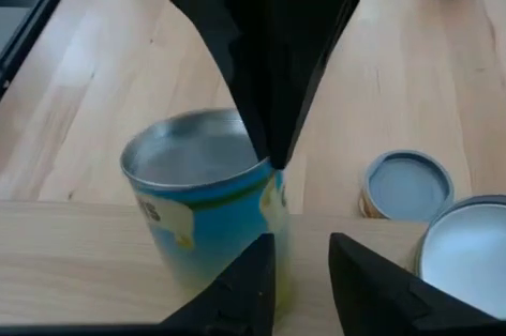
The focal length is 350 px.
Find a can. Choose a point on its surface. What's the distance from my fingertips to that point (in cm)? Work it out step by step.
Where the fingertips would meet: pixel (306, 250), depth ~ 10.9 cm
Can: pixel (208, 191), depth ~ 12.4 cm
Ahead = object depth - fingertip depth = 12.4 - 10.9 = 1.5 cm
Right of the fingertips ~ -3.3 cm
Down from the fingertips ~ -1.8 cm
Total distance = sqrt(ahead**2 + right**2 + down**2) = sqrt(1.5**2 + (-3.3)**2 + (-1.8)**2) = 4.0 cm
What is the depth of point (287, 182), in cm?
30.1
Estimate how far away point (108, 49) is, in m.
0.393
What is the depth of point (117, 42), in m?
0.398
